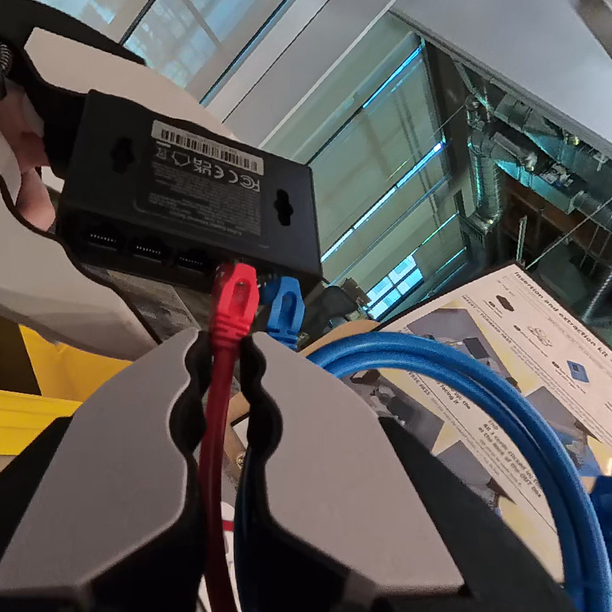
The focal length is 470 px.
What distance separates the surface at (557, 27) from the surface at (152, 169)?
Straight line: 351.5 centimetres.

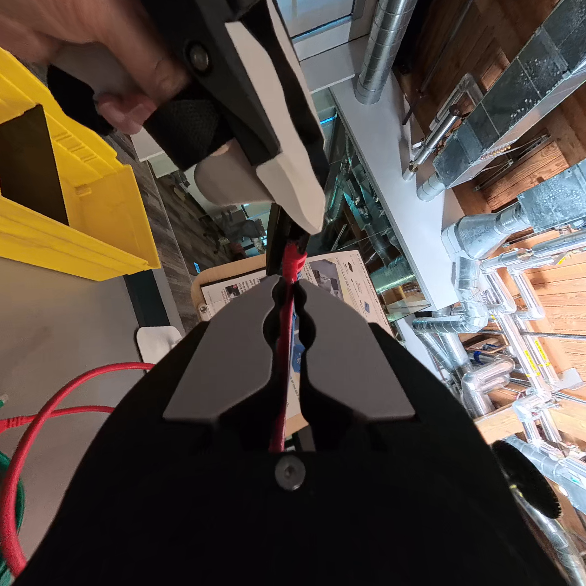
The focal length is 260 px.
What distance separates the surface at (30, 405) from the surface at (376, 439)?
Straight line: 36.9 centimetres.

